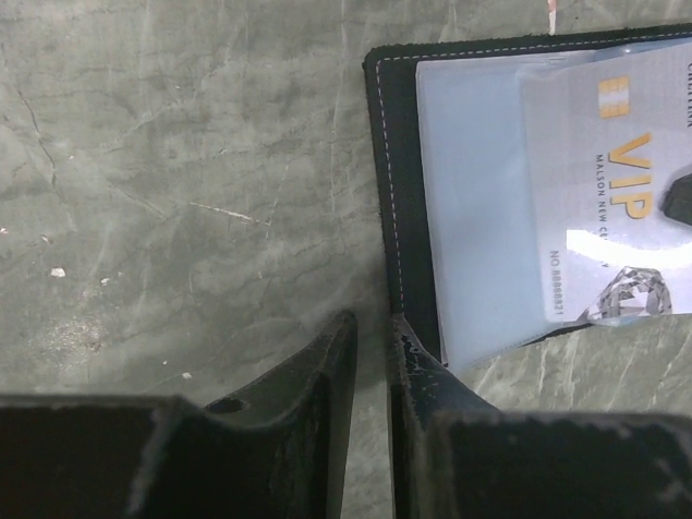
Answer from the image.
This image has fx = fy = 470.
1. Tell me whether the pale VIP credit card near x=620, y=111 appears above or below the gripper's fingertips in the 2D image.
above
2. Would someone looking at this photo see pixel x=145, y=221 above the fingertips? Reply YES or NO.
YES
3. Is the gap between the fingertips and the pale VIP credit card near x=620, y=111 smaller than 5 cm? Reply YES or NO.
NO
